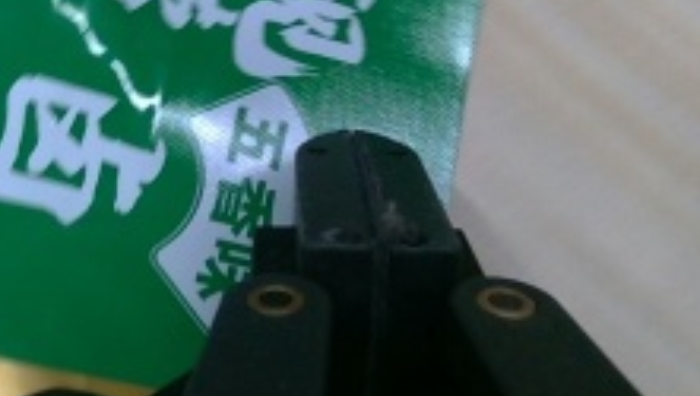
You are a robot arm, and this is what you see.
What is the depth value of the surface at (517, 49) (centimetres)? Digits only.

14.0

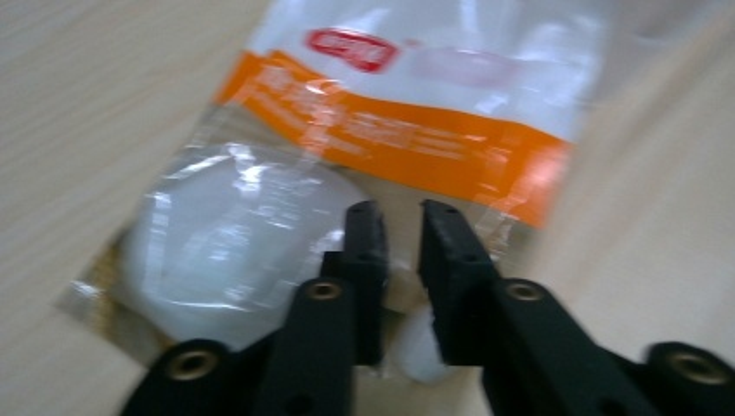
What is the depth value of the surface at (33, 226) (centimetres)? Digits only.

17.0

